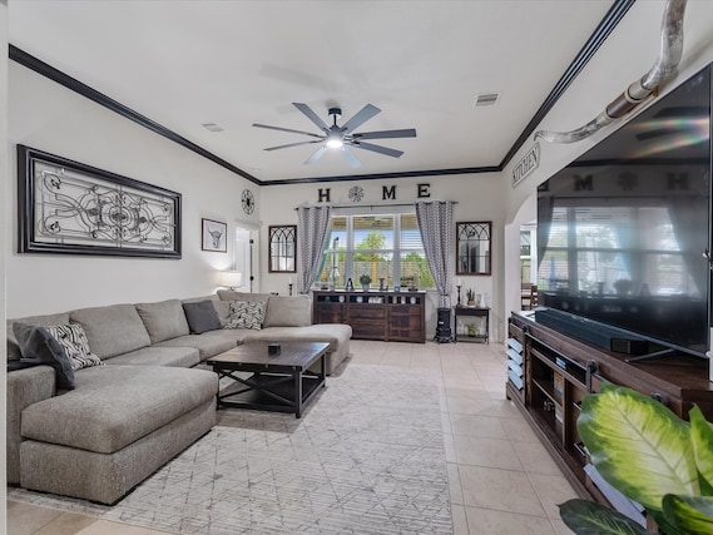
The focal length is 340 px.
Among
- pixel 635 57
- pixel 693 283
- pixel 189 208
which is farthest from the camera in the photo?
pixel 189 208

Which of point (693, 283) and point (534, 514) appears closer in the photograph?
point (693, 283)

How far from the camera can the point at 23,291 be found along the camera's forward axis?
2616mm

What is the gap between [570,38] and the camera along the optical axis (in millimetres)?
2495

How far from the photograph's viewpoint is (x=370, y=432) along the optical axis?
8.34 feet

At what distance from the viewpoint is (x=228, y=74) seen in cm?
292

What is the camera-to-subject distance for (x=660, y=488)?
610 mm

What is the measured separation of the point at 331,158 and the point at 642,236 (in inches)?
169

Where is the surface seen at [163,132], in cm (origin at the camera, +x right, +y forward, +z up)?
(-230, 401, 161)

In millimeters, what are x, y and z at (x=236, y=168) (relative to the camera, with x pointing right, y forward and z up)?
(-2006, 5623, 1644)

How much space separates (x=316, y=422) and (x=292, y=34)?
9.51 feet

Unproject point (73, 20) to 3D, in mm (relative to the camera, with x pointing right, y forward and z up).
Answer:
(-1913, 2259, 1664)

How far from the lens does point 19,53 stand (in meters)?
2.54

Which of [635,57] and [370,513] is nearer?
[370,513]

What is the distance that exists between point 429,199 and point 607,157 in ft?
13.5

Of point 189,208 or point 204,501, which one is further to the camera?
point 189,208

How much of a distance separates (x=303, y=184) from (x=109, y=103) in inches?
135

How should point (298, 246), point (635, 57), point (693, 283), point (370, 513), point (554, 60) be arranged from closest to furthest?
point (693, 283)
point (370, 513)
point (635, 57)
point (554, 60)
point (298, 246)

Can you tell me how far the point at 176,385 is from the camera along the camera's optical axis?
7.11 feet

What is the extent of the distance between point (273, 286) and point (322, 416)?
414cm

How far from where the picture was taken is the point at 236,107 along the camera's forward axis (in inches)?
138

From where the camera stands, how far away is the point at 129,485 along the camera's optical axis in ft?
5.85

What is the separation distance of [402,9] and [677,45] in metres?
1.47
